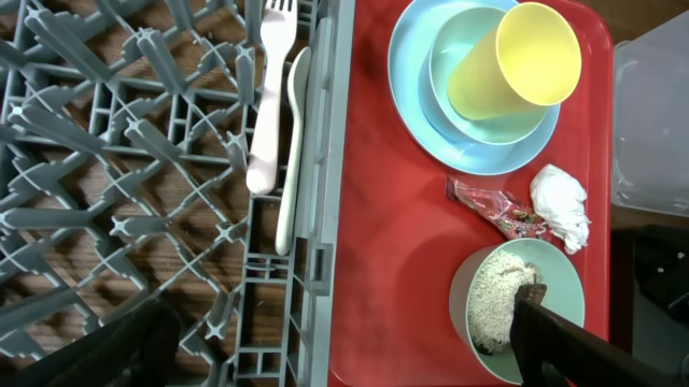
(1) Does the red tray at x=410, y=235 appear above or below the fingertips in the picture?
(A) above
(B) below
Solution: A
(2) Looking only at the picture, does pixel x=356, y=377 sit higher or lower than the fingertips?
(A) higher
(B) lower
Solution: B
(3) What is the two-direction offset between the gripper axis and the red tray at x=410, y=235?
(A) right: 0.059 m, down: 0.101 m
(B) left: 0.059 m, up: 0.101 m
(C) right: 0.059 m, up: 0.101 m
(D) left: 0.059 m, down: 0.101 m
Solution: A
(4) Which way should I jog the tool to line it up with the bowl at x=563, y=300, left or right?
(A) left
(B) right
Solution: B
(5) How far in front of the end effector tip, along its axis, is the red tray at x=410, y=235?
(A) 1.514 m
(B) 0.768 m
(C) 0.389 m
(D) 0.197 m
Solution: D
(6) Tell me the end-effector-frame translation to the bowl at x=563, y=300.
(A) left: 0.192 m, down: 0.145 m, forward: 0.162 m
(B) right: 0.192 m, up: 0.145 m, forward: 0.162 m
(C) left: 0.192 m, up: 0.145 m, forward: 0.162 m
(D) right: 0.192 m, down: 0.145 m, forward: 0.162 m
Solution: D
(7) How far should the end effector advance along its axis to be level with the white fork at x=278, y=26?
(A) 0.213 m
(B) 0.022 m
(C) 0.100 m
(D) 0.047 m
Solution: A
